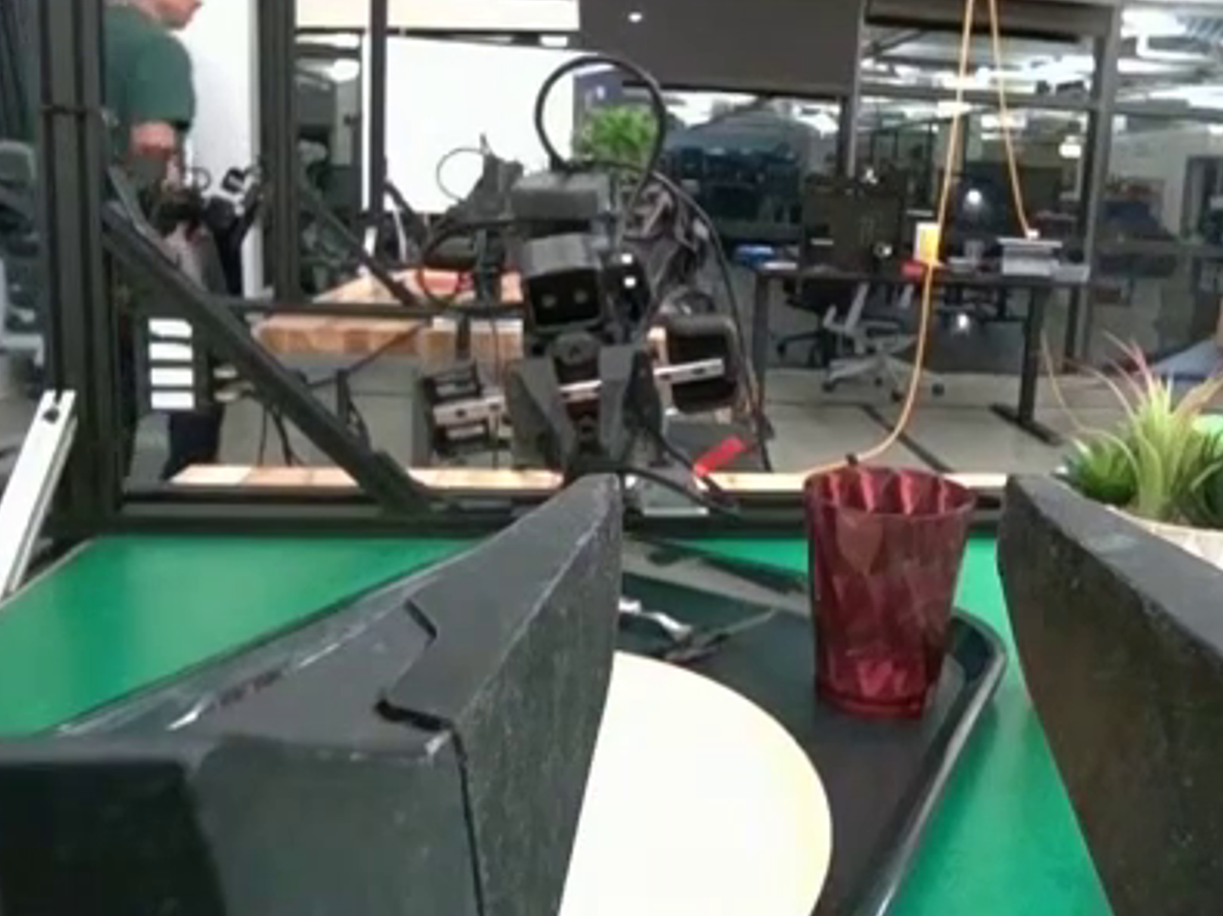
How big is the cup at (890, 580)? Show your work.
Actual size: about 13.0 cm
Endpoints: (890, 471), (890, 716)
Size in the image = 716 - 471 = 245 px
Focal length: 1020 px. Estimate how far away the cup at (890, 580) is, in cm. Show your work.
Depth = focal length * actual size / size in the image = 1020 * 13.0 / 245 = 54.1 cm
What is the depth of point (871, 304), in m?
4.378
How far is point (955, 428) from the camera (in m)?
4.213
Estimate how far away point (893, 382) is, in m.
4.546
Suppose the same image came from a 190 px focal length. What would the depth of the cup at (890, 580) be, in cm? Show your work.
Depth = focal length * actual size / size in the image = 190 * 13.0 / 245 = 10.1 cm
